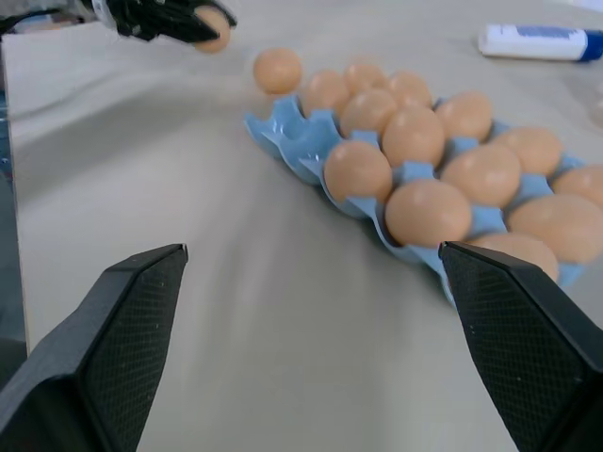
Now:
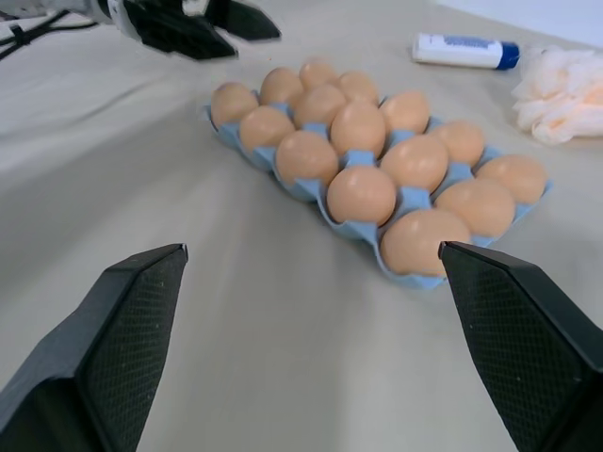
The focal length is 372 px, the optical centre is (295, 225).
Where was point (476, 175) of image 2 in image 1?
[555, 189]
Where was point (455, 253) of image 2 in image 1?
on the gripper
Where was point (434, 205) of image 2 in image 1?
[508, 227]
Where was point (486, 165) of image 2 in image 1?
[566, 176]
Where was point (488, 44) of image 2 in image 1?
[569, 34]
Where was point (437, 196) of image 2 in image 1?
[510, 215]
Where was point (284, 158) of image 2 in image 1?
[332, 171]
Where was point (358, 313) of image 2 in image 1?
[413, 345]
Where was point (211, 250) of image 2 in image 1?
[254, 265]
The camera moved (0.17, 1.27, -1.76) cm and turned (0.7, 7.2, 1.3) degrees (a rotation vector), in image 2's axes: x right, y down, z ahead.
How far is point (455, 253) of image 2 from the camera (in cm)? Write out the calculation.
Same point in image 1: it moves with the camera, so can't triangulate
Depth ~ 9.8 cm
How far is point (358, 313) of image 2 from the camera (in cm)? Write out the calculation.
Same point in image 1: (413, 345)
Lens distortion: small
With the camera's turn undone = (413, 345) rotated by (-0.7, -7.2, -1.3) degrees = (366, 344)
Disparity in y = 344 - 313 = 31 px
Pixels from centre = 344 - 225 = 119 px
Depth = (focal length * move down - pixels from centre * move ahead) / disparity = (372 * 1.27 - 119 * (-1.76)) / 31 = (472.44 - (-209.44)) / 31 = 681.88 / 31 = 22.0 cm
